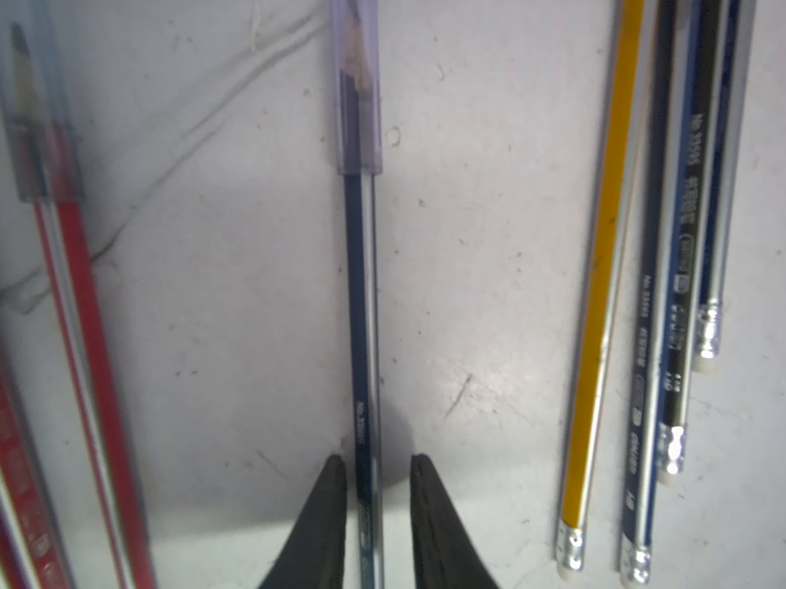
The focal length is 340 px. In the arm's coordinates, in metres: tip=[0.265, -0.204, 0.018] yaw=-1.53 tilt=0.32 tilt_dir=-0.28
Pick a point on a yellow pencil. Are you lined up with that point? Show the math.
Yellow pencil: pixel (638, 9)
Spot straight below the gripper: (383, 474)
Gap right in the image: about 0.063 m
Gap up in the image: about 0.112 m
Image right, in the arm's axes = (cos(yaw), sin(yaw)) = (cos(-1.53), sin(-1.53)) = (0.041, -0.999)
Image up, in the arm's axes = (-sin(yaw), cos(yaw)) = (0.999, 0.041)
Move = gap right * image right + gap up * image up = 0.063 * (0.041, -0.999) + 0.112 * (0.999, 0.041) = (0.114, -0.058) m
Target = tip + move = (0.265, -0.204) + (0.114, -0.058) = (0.379, -0.262) m
Length of the move = sqrt(0.114^2 + (-0.058)^2) = 0.128 m
Lined up (within 0.02 m)? 0.128 >= 0.02, so no
